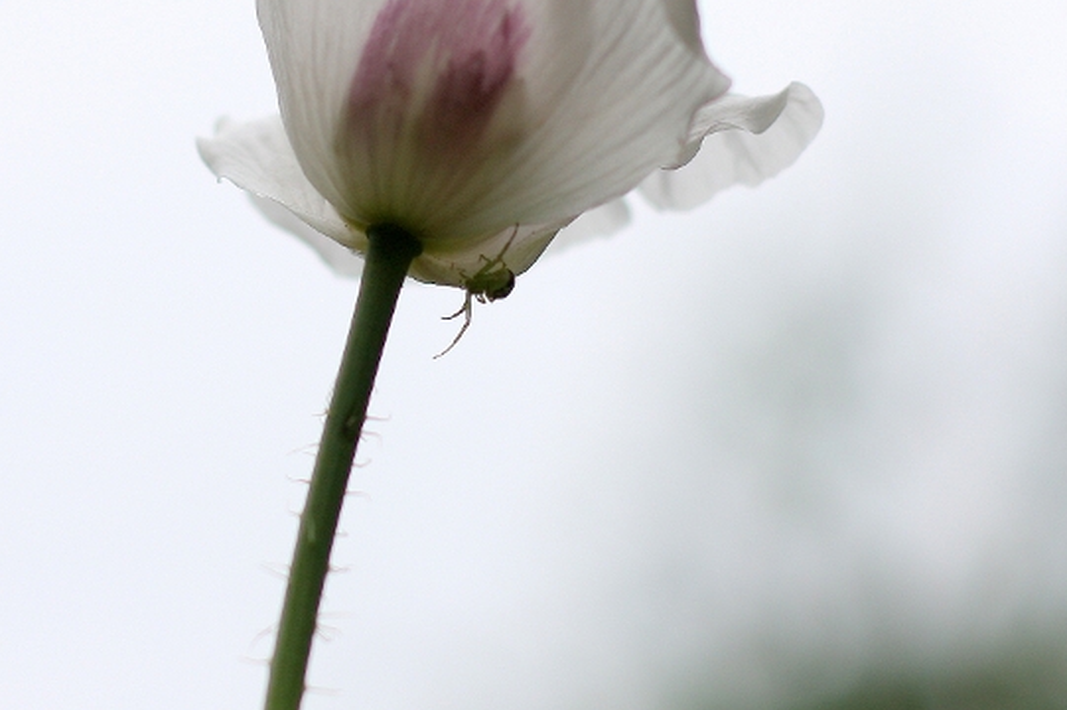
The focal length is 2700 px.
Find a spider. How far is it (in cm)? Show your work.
Pixel: (484, 288)
Edges: (438, 355), (517, 227)
Apparent size = √((517 - 438)² + (355 - 227)²) = 150 px
Real size ≈ 2.0 cm
Depth = focal length × real size / apparent size = 2700 × 2.0 / 150 = 36.0 cm
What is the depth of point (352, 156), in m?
0.35
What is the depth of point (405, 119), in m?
0.35
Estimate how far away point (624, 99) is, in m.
0.34
